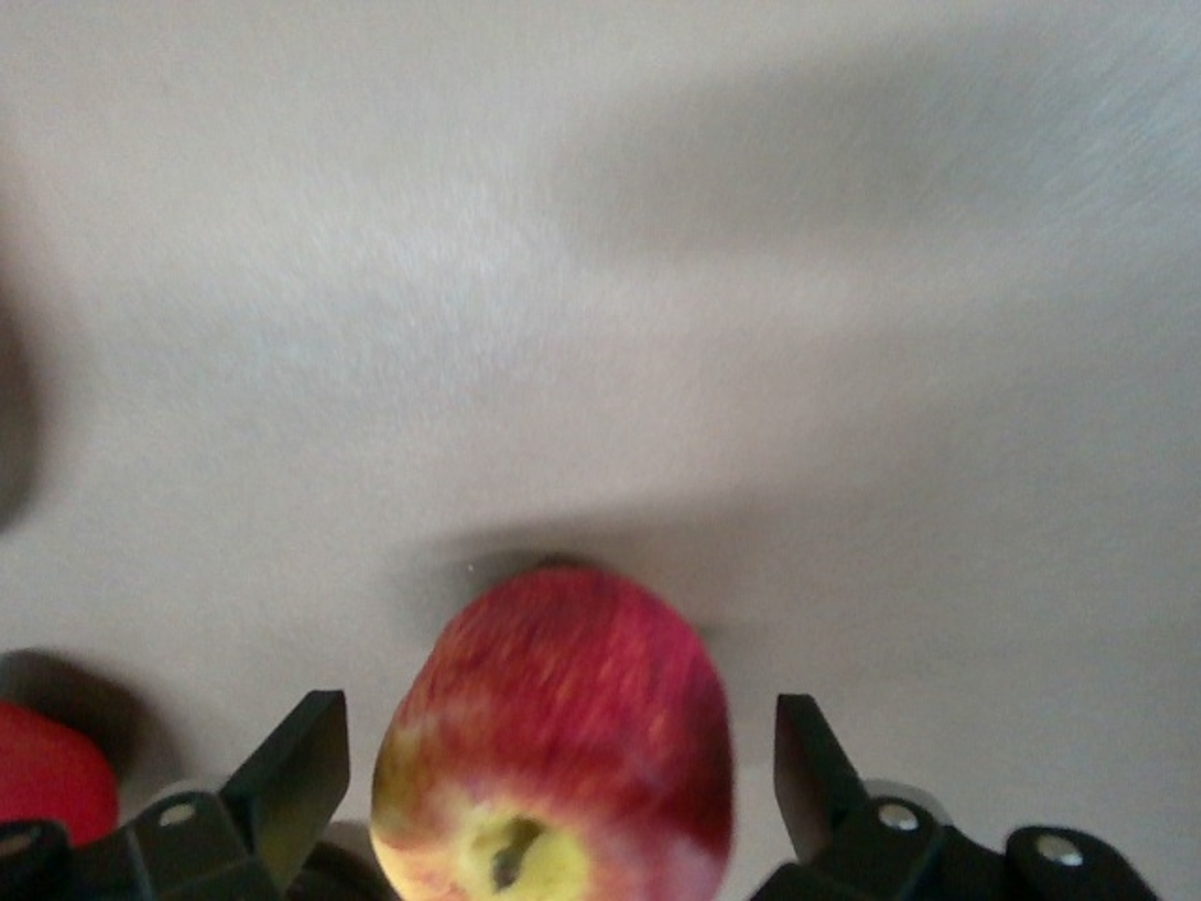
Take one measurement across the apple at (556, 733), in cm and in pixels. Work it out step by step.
Real size ≈ 6.2 cm
Endpoints: (387, 733), (729, 733)
Size in pixels = 729 − 387 = 342 px
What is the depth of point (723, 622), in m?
0.18
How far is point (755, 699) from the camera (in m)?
0.18
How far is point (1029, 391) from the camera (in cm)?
15.1
